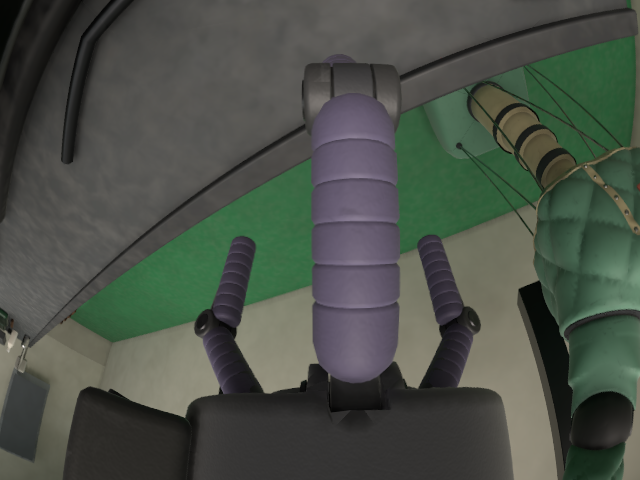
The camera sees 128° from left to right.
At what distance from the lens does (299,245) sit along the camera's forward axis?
1.793 metres

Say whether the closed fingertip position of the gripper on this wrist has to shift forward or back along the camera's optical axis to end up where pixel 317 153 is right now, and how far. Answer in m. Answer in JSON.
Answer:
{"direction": "back", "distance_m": 0.088}

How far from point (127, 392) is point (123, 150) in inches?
146.86

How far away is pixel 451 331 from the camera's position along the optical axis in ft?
0.359

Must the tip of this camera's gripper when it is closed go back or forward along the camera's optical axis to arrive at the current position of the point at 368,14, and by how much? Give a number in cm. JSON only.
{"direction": "forward", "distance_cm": 9.3}

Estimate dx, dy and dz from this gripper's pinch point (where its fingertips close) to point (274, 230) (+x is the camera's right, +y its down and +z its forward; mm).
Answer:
(-280, -38, 1566)

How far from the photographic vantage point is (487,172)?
133.4 cm

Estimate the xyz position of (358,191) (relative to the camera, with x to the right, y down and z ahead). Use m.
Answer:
(0.005, -0.007, 0.038)

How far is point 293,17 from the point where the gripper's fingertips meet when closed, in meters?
0.230

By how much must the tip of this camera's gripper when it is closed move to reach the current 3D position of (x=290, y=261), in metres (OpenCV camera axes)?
(-0.207, 0.163, 1.786)

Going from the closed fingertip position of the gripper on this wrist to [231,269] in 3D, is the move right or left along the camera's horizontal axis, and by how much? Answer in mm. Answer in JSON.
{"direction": "left", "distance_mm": 50}

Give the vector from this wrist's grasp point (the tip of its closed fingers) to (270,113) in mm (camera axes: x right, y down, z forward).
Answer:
(-66, -130, 181)

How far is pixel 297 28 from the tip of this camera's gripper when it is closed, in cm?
22.6

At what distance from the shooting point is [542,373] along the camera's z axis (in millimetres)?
493

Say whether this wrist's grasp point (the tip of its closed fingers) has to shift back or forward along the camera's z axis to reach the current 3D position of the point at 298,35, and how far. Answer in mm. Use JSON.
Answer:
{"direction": "forward", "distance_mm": 113}

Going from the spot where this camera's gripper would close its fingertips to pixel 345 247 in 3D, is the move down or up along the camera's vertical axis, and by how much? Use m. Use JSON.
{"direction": "down", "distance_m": 0.020}

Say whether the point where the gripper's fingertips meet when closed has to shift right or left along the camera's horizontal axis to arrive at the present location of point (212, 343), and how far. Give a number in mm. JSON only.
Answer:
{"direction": "left", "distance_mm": 52}

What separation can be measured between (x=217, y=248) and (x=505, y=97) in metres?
1.779

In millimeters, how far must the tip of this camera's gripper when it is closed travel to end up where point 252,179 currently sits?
262

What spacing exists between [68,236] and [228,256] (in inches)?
24.64
